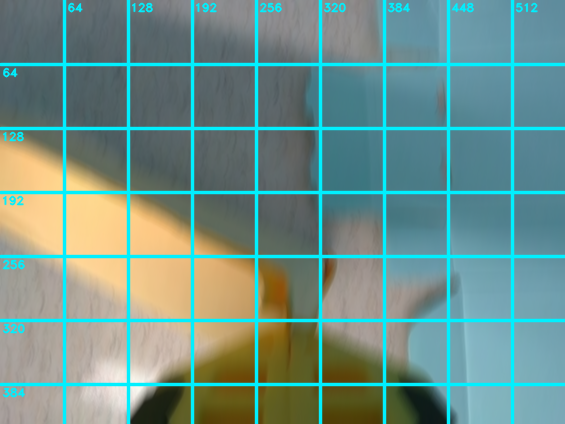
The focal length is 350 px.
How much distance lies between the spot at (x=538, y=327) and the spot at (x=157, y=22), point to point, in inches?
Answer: It's about 12.3 inches.
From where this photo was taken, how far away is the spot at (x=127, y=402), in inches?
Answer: The camera is 8.6 inches from the spot at (x=127, y=402).
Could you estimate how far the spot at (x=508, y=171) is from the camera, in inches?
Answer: I'd say 8.3 inches.
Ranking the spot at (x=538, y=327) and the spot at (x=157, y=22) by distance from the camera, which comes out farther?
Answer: Farther: the spot at (x=157, y=22)
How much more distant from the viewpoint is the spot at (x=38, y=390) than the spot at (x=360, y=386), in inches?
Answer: 6.1 inches.
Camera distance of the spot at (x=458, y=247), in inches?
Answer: I'd estimate 8.2 inches.
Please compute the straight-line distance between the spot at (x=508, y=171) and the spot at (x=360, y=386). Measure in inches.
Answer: About 7.7 inches apart.
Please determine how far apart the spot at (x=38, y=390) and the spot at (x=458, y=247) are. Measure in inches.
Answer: Around 11.1 inches, point to point.
